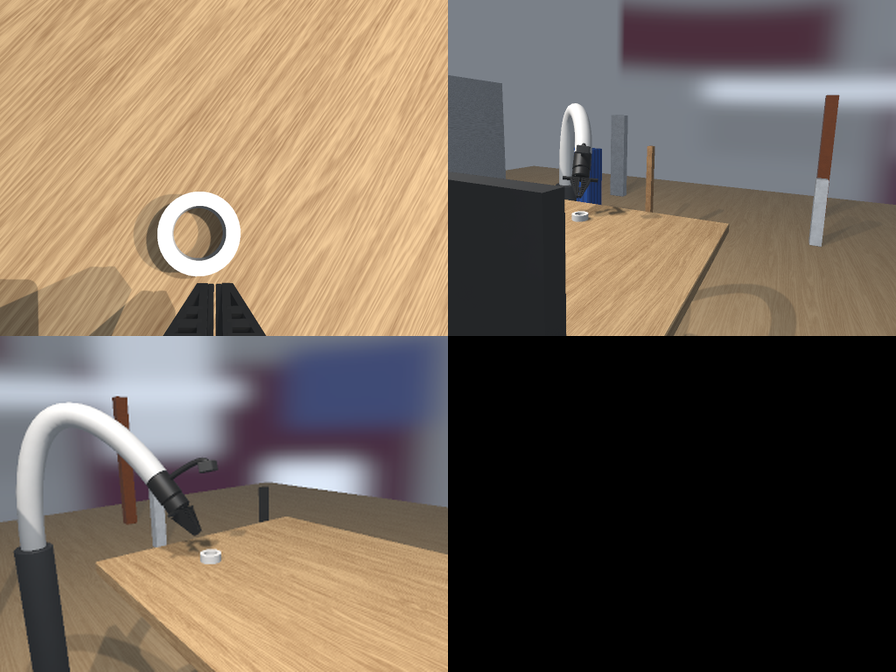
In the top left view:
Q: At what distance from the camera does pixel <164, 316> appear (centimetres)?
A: around 18.9 centimetres
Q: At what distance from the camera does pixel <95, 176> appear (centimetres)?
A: around 20.0 centimetres
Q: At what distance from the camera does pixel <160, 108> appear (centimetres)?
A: around 21.5 centimetres
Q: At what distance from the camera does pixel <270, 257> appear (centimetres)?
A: around 20.3 centimetres
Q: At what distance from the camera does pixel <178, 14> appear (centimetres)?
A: around 23.2 centimetres
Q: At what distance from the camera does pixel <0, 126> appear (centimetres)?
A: around 20.0 centimetres
